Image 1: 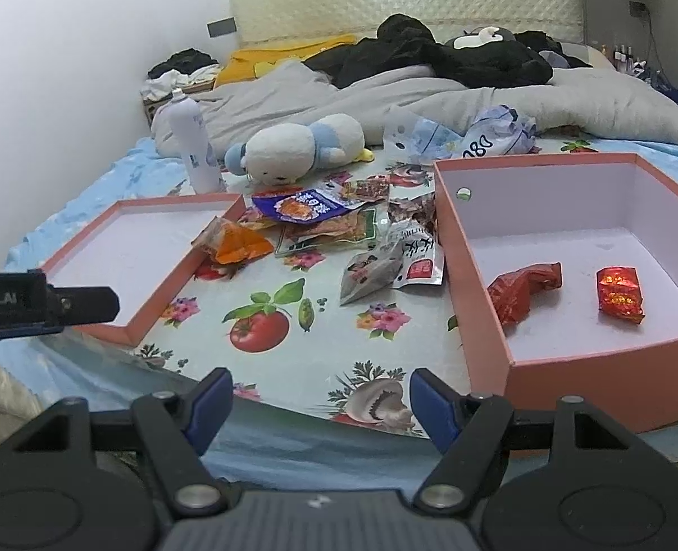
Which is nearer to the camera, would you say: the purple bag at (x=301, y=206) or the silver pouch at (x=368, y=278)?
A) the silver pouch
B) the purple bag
A)
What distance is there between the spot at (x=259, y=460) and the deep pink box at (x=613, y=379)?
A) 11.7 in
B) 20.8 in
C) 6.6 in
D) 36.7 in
A)
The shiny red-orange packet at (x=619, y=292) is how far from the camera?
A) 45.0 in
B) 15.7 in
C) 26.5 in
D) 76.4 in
B)
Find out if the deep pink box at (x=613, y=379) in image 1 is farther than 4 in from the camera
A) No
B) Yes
B)
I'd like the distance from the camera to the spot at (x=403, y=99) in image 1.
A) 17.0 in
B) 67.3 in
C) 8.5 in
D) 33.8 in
D)
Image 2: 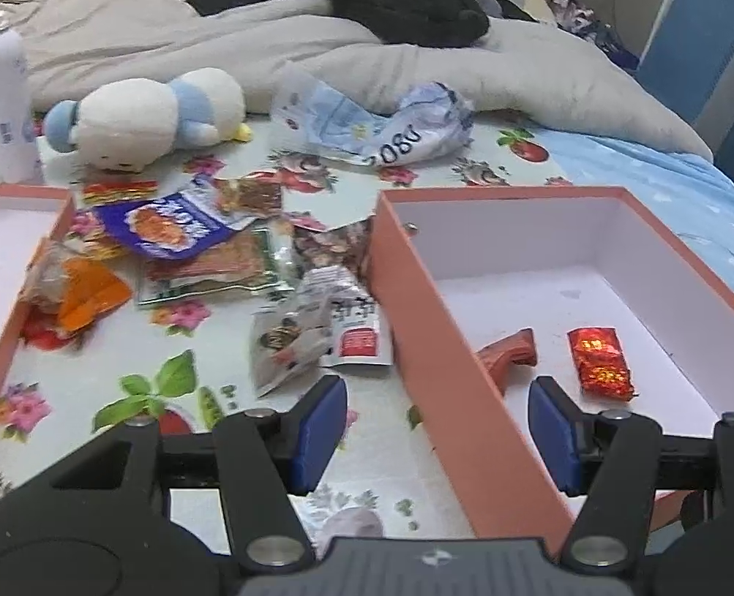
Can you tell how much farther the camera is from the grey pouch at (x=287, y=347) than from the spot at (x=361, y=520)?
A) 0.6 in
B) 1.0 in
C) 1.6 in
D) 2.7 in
D)
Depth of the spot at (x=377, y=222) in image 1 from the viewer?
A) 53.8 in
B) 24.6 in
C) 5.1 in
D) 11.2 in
B)
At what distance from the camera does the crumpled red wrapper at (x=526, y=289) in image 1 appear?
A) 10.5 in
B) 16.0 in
B)
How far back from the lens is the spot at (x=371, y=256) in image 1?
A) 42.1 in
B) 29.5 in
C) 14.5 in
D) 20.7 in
D)
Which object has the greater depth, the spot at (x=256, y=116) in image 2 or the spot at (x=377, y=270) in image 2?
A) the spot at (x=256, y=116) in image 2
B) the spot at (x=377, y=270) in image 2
A)
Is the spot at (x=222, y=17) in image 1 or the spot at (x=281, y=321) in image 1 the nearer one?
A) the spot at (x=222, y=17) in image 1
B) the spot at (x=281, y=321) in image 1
B)
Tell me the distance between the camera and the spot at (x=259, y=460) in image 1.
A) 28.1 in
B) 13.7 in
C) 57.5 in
B)
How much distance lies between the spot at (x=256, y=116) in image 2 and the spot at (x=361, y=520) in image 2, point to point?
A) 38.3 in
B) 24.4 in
B)
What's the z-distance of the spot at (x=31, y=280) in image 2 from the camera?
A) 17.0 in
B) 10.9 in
A)
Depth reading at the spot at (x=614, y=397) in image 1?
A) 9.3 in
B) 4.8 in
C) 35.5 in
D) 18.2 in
A)
